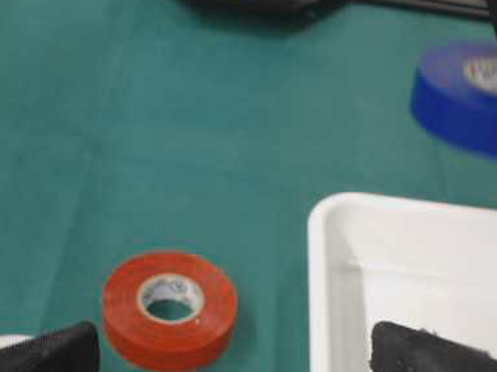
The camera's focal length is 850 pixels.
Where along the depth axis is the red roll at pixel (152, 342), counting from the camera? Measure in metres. 0.434 m
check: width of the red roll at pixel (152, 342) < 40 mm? no
